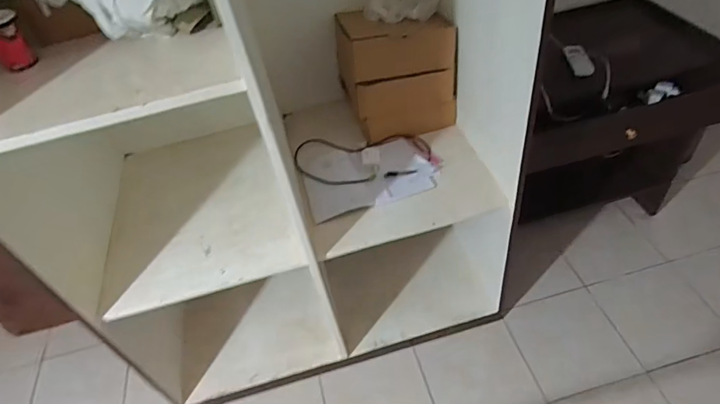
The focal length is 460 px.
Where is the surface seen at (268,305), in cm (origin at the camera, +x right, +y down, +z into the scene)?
(-27.8, 31.6, 140.4)

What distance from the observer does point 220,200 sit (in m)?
1.190

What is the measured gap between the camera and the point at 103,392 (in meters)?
1.423

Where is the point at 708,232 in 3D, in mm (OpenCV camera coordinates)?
(1173, 103, 1553)

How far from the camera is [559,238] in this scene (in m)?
1.620

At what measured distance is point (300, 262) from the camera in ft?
3.422

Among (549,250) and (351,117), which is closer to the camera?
(351,117)

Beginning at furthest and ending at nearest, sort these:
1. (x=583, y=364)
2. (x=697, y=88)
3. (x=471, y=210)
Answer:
(x=583, y=364) → (x=697, y=88) → (x=471, y=210)

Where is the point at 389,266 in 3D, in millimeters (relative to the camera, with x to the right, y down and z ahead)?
(88, 193, 1389)

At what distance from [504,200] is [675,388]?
2.385 feet

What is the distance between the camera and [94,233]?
40.89 inches

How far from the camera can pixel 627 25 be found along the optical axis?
1.158 meters

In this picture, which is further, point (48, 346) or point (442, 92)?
point (48, 346)

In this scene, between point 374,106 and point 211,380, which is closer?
point 374,106

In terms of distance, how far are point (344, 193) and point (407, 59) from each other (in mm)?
357

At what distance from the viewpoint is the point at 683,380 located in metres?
1.242

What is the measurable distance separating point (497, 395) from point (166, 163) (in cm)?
107.2

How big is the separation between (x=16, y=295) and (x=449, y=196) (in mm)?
1402

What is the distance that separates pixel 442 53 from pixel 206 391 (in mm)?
1130

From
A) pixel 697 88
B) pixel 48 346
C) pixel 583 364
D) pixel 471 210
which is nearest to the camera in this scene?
pixel 471 210

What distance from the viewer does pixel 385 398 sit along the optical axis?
1.312 m

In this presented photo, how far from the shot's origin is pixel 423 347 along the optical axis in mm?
1371

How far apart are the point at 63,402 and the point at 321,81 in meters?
1.257
